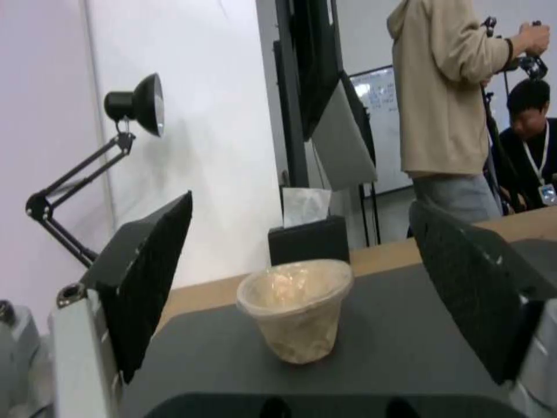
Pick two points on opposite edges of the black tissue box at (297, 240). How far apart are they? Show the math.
True size: about 19.3 cm
Opposite edges: (269, 242), (347, 239)
Apparent size = sqrt((347 - 269)^2 + (242 - 239)^2) = 78 px
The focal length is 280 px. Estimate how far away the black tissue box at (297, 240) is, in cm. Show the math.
Depth = focal length * true size / apparent size = 280 * 19.3 / 78 = 69.3 cm
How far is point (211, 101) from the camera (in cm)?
89.9
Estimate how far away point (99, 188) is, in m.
0.878
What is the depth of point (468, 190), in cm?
116.6
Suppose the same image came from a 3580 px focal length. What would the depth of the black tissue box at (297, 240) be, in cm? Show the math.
Depth = focal length * true size / apparent size = 3580 * 19.3 / 78 = 885.8 cm
